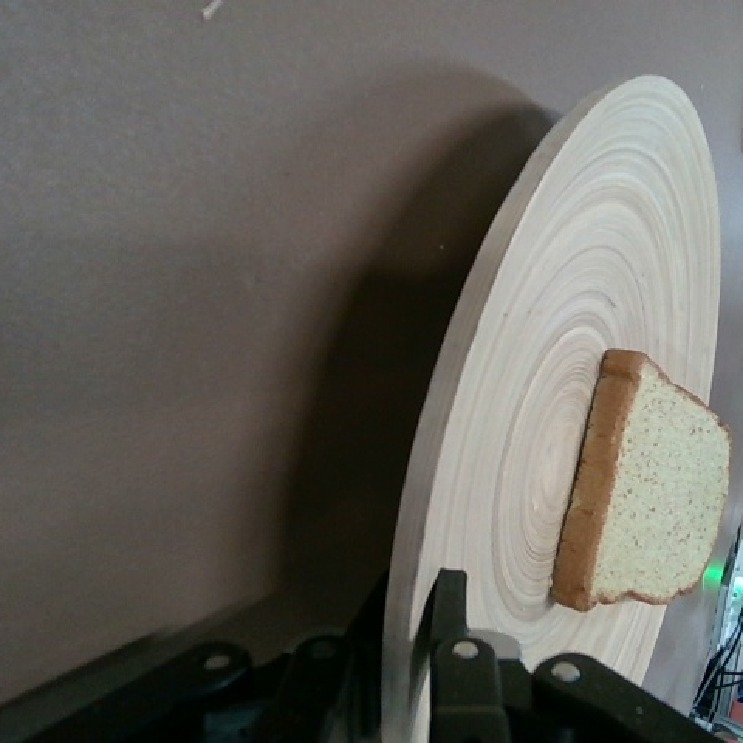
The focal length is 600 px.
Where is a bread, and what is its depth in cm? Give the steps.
Position in the image: (652, 480)
Edge pixels: (624, 597), (674, 384)
Size in pixels = √((674 − 624)² + (597 − 384)²) = 219 px
True size ≈ 9.7 cm
Depth = focal length × true size ÷ size in pixels = 600 × 9.7 ÷ 219 = 26.6 cm
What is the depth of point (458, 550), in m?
0.175
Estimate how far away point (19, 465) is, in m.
0.091
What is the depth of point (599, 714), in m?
0.097
